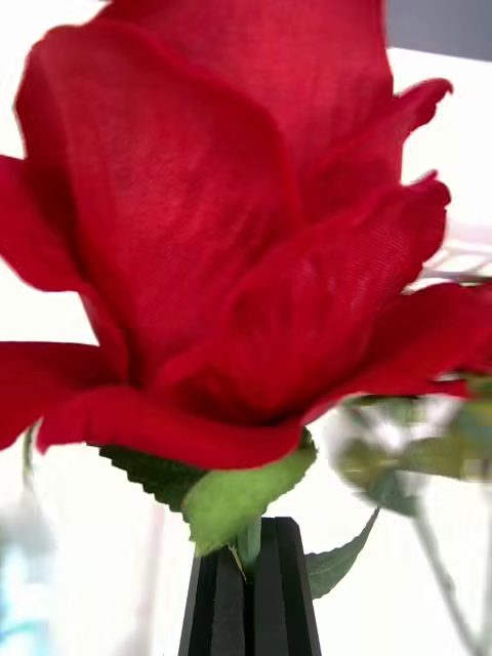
distance camera the spot at column 422, row 148
340 millimeters
how far away is the spot at column 139, row 573 from the camera in this shot
275 millimeters
Please give distance of the spot at column 422, row 148 from the spot at column 327, row 603.
363 millimeters
How far is the spot at column 135, row 543 to the spot at column 137, row 492?
34 millimeters
is the spot at column 135, row 543 further away than 700 millimeters from cam
(Y/N)
N
I'd like the distance from the camera to the spot at column 137, row 492.
283 millimeters
Please give distance of the spot at column 139, row 573 from the spot at column 39, row 545.
71 millimeters
Estimate depth: the spot at column 327, row 603.
275 millimeters
